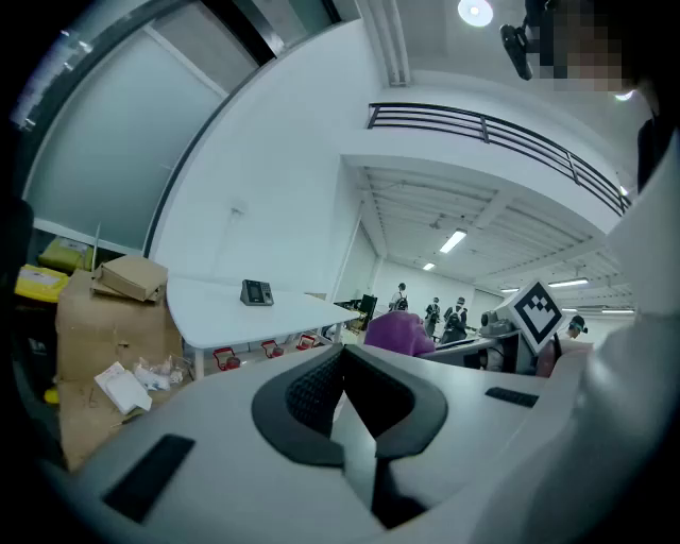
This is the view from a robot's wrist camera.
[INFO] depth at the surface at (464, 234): 2280 millimetres
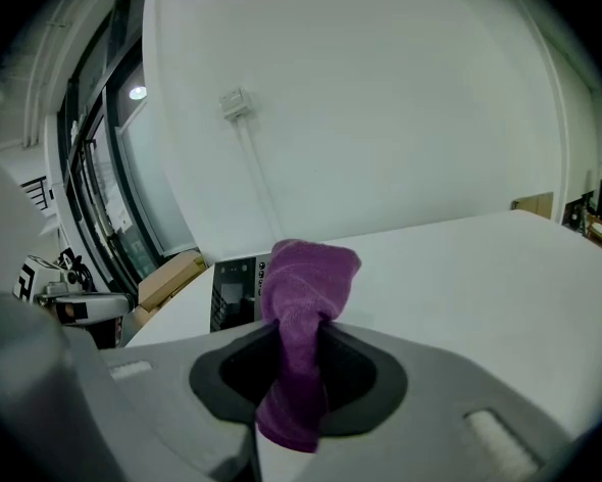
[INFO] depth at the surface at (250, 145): 445 millimetres
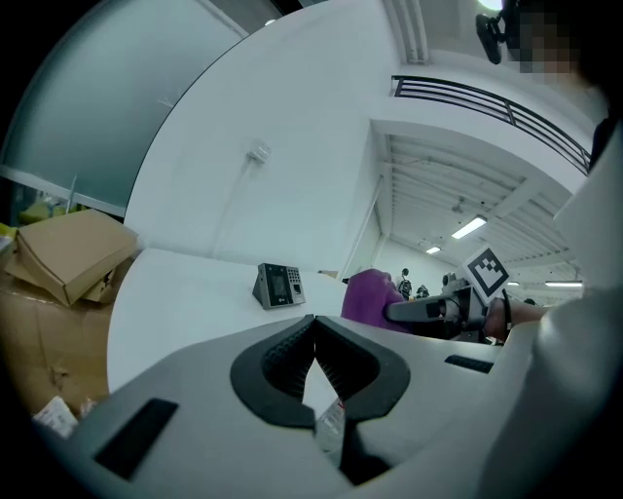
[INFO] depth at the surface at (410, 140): 1521 millimetres
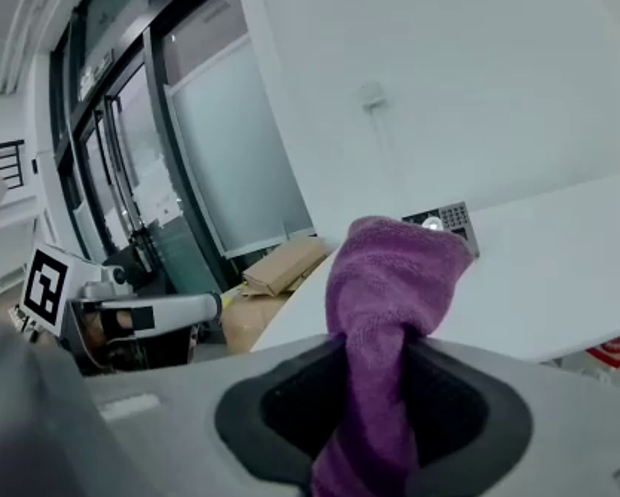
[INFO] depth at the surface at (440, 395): 66 millimetres
